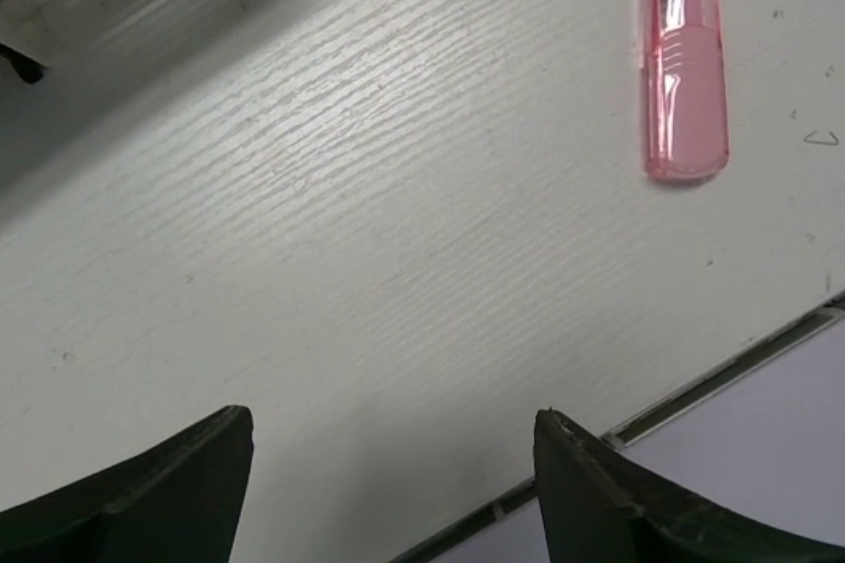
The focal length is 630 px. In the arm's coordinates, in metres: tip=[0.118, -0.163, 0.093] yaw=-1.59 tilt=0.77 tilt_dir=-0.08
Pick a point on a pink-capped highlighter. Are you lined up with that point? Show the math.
Pink-capped highlighter: pixel (684, 74)
Going straight down, the gripper lands at: (385, 370)
Gap right in the picture ≈ 0.101 m
Gap up in the picture ≈ 0.103 m
Picture right, in the arm's axes = (cos(yaw), sin(yaw)) = (cos(-1.59), sin(-1.59)) = (-0.019, -1.000)
Picture up, in the arm's axes = (-sin(yaw), cos(yaw)) = (1.000, -0.019)
Move = gap right × picture right + gap up × picture up = 0.101 × (-0.019, -1.000) + 0.103 × (1.000, -0.019) = (0.101, -0.103) m
New position = tip + move = (0.118, -0.163) + (0.101, -0.103) = (0.219, -0.266) m
Length of the move = √(0.101² + (-0.103)²) = 0.144 m
Lined up (within 0.02 m)? 0.144 ≥ 0.02, so no
